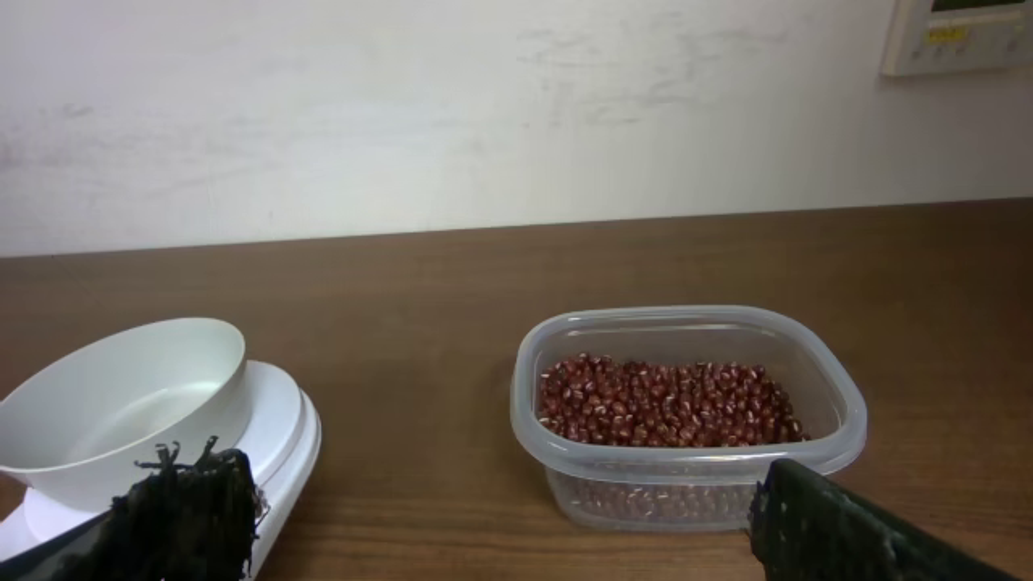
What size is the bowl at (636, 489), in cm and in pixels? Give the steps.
True span ≈ 15.7 cm
Edge pixels: (510, 418), (865, 418)
Apparent span = 865 - 510 = 355 px
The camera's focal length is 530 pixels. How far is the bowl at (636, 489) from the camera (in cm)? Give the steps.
Distance from the camera = focal length * true span / apparent span = 530 * 15.7 / 355 = 23.4 cm
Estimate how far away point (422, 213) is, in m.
0.63
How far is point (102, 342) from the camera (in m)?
0.31
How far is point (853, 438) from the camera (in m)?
0.22
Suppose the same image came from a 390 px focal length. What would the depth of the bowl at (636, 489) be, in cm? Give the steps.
Distance from the camera = focal length * true span / apparent span = 390 * 15.7 / 355 = 17.2 cm
